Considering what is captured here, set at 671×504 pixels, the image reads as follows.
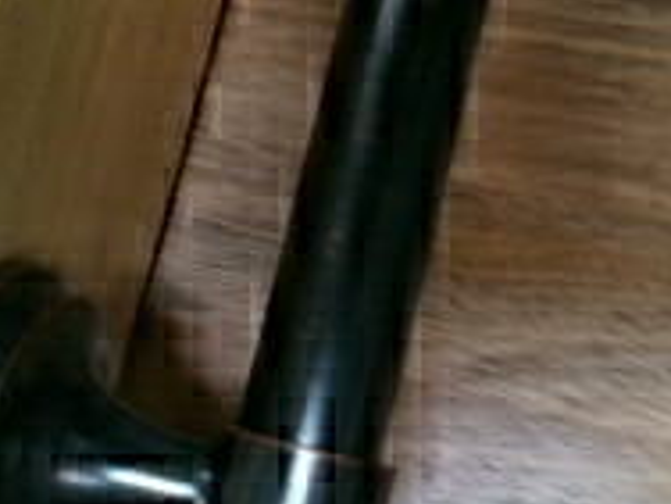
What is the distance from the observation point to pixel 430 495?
22.2 cm

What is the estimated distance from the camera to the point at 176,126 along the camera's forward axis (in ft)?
0.743

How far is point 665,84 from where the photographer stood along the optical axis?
22.8 cm

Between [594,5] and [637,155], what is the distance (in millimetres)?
34

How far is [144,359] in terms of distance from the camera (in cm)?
23.1

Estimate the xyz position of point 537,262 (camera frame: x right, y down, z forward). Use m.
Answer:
(0.042, 0.002, 0.226)

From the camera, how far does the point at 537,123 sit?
0.756ft

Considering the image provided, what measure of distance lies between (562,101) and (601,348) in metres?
0.052

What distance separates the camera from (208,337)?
230mm

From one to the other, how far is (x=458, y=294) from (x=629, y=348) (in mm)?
36

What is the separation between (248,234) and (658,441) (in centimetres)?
9.3

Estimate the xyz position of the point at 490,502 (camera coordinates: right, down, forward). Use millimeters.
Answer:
(31, 50, 220)

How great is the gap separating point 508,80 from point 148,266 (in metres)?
0.085

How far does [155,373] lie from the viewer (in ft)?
0.757

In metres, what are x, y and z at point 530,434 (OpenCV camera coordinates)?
(0.039, 0.036, 0.221)

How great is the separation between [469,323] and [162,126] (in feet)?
0.242

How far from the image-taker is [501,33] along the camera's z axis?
234 mm

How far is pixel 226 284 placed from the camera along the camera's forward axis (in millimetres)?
231
